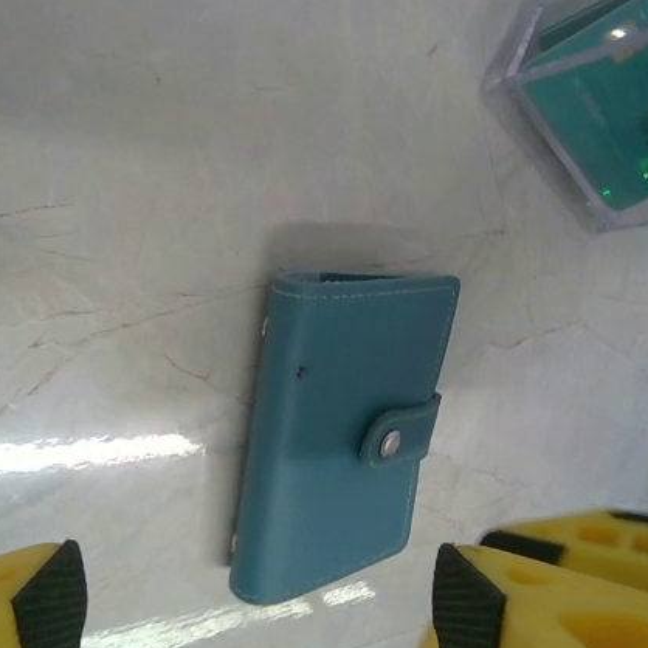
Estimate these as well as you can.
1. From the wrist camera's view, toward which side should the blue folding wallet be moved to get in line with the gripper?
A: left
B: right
A
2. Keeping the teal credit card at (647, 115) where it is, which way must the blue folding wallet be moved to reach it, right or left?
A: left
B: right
B
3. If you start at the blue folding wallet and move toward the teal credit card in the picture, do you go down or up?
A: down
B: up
B
